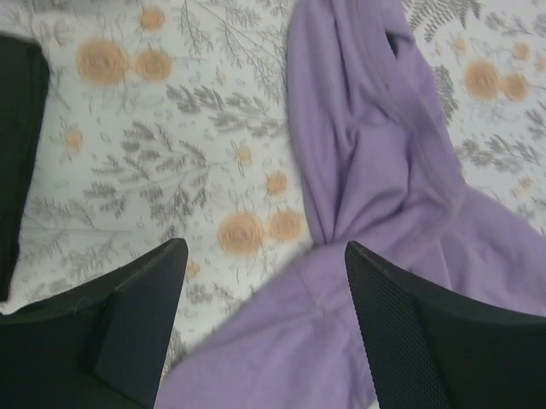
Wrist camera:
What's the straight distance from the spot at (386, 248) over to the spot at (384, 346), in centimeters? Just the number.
19.1
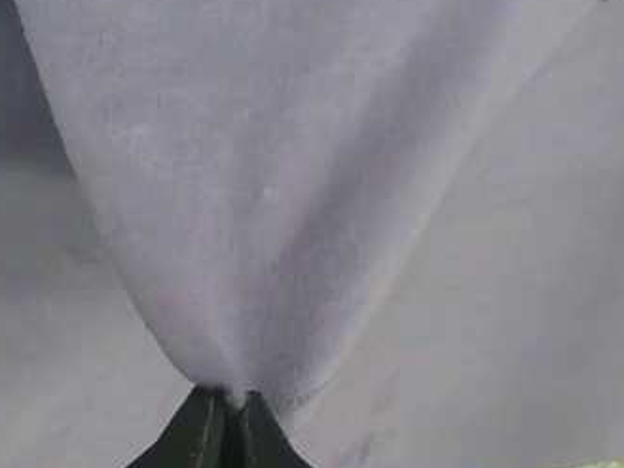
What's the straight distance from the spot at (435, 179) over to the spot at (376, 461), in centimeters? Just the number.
19.2
